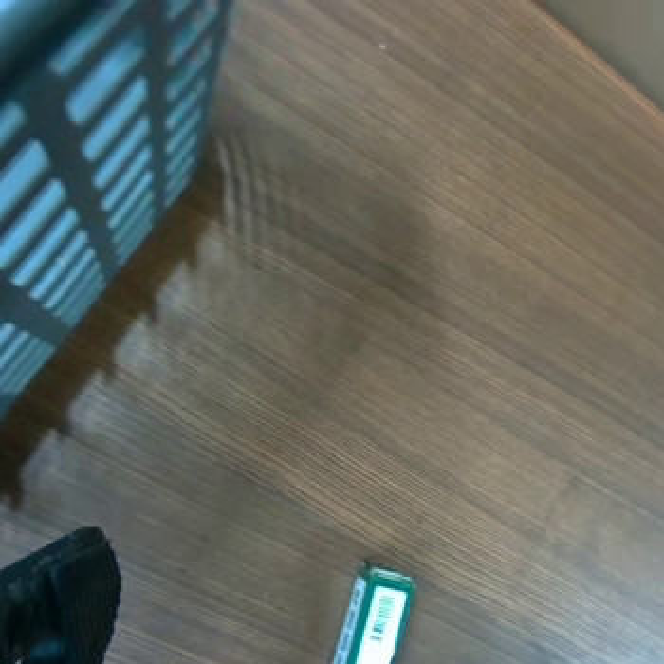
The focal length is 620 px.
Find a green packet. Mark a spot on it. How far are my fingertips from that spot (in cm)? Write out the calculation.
Where the fingertips would meet: pixel (419, 561), depth ≈ 9.5 cm
Green packet: pixel (380, 600), depth ≈ 32.1 cm
Ahead = object depth - fingertip depth = 32.1 - 9.5 = 22.6 cm
Right of the fingertips ≈ -2.3 cm
Down from the fingertips ≈ 10.1 cm
Straight-line distance = √(ahead² + right² + down²) = √(22.6² + (-2.3)² + 10.1²) = 24.9 cm
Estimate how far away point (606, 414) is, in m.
0.418
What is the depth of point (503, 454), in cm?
39.1
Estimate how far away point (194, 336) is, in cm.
34.2
